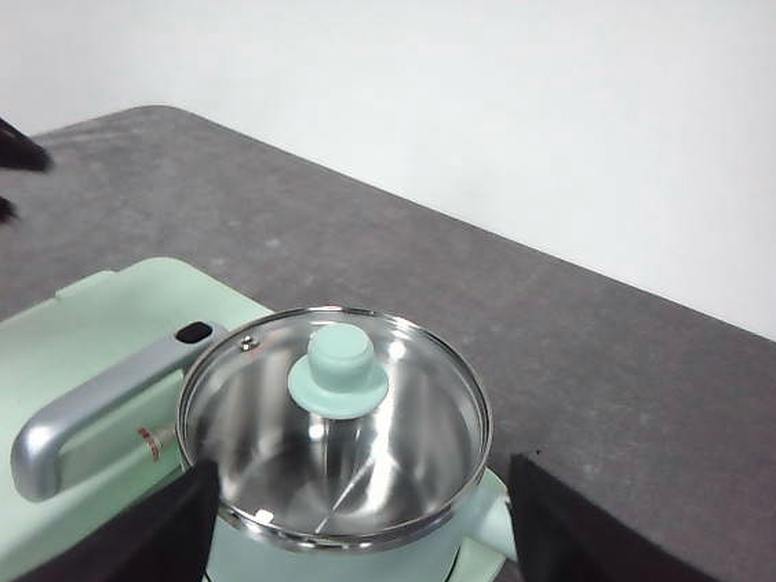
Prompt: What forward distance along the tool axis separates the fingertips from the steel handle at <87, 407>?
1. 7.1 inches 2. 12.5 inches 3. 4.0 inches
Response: 1.

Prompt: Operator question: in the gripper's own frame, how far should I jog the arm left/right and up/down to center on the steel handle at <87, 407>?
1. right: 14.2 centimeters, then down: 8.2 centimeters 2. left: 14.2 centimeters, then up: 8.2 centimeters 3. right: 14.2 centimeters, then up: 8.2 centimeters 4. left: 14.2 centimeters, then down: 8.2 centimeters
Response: 4.

